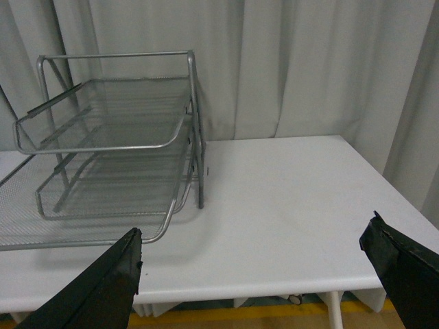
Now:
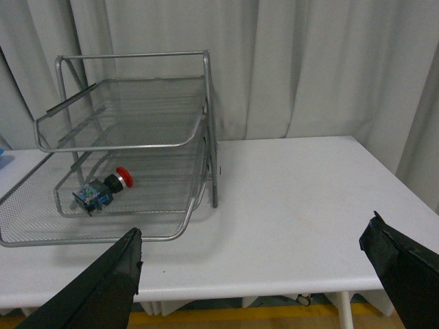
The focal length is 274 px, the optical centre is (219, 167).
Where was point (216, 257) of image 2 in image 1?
[200, 259]
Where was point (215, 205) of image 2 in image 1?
[200, 207]
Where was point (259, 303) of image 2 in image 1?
[251, 303]
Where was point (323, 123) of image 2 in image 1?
[311, 123]
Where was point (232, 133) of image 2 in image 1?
[221, 133]
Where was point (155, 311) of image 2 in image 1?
[146, 313]
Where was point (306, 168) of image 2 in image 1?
[294, 168]
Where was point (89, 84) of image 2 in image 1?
[74, 84]
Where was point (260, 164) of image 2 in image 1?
[248, 164]
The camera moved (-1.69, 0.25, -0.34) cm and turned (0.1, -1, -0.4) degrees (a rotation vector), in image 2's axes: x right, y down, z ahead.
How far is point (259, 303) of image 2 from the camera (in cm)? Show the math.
In image 1: (251, 303)
Lens distortion: small
Corrected for the turn = (251, 303) rotated by (-0.1, 1, 0.4) degrees = (255, 304)
Parallax in x = 255 − 259 = -4 px, too small to triangulate
Estimated depth ≈ 102.0 cm
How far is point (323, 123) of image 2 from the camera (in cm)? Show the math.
In image 1: (311, 123)
Lens distortion: small
Corrected for the turn = (311, 123) rotated by (-0.1, 1, 0.4) degrees = (317, 124)
Parallax in x = 317 − 323 = -6 px, too small to triangulate
Estimated depth ≈ 72.5 cm
